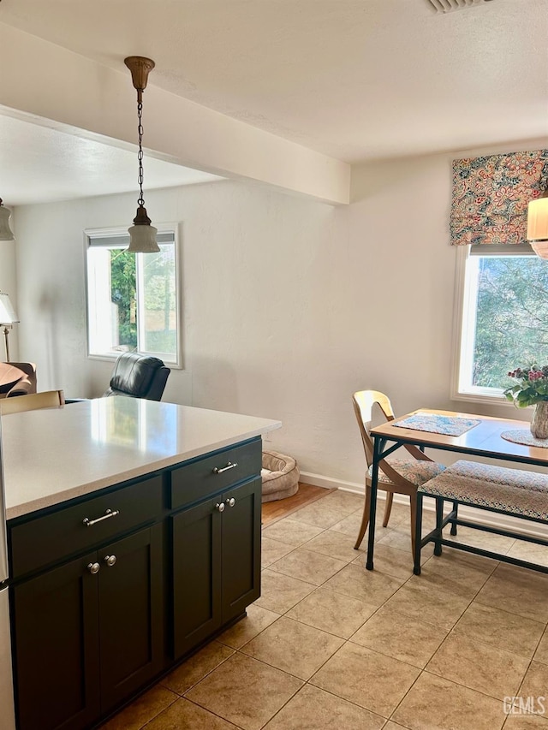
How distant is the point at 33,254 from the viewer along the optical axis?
6207mm

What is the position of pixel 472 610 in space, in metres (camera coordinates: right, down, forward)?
(0.92, 1.14, 2.63)

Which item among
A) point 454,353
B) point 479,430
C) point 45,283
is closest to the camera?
point 479,430

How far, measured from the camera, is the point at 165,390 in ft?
17.1

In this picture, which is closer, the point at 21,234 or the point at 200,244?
the point at 200,244

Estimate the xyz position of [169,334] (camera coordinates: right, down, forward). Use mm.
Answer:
(-965, -286, 5285)

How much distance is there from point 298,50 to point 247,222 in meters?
2.42

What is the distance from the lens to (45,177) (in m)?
4.76

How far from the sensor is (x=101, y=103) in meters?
2.32

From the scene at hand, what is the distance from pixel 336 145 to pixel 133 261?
2708 millimetres

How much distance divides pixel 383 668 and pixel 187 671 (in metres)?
0.75

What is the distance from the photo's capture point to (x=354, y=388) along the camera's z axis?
421 centimetres

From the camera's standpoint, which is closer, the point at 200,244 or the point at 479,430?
the point at 479,430

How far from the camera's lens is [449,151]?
363 centimetres

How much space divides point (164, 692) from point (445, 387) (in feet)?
8.39

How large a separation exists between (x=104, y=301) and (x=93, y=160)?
78.8 inches

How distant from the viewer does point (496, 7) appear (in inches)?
72.5

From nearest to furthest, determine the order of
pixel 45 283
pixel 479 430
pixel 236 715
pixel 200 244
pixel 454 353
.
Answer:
pixel 236 715 → pixel 479 430 → pixel 454 353 → pixel 200 244 → pixel 45 283

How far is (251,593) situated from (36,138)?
2.99 m

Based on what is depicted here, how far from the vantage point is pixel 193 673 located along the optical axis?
2145 mm

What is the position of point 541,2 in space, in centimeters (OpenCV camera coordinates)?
(85, -116, 182)

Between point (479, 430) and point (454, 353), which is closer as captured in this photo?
point (479, 430)

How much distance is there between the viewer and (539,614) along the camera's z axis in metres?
2.61
